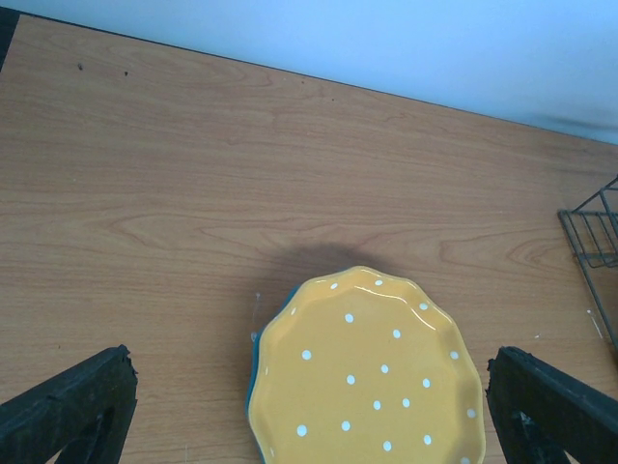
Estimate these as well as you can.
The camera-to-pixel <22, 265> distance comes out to 0.27 m.
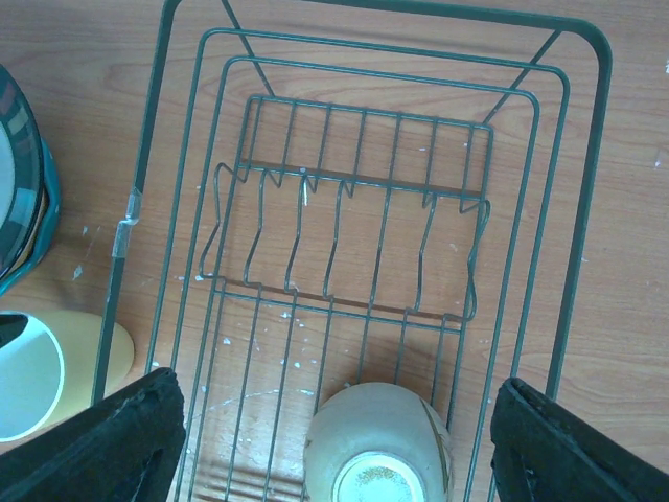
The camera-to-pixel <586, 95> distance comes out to 0.33 m.
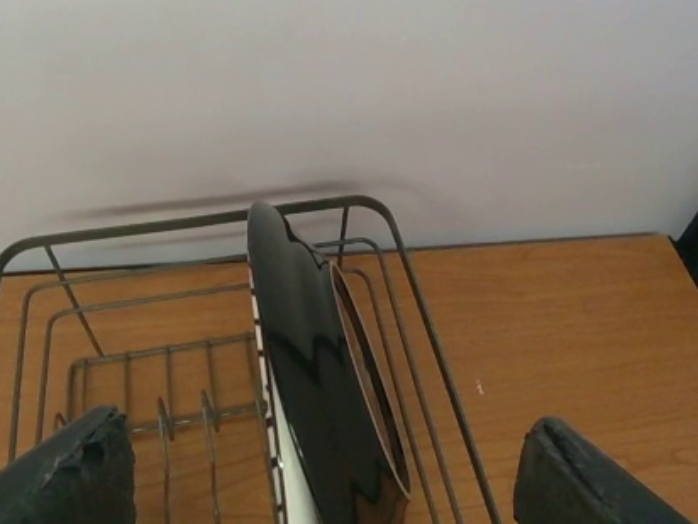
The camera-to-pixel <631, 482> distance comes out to 0.07 m.
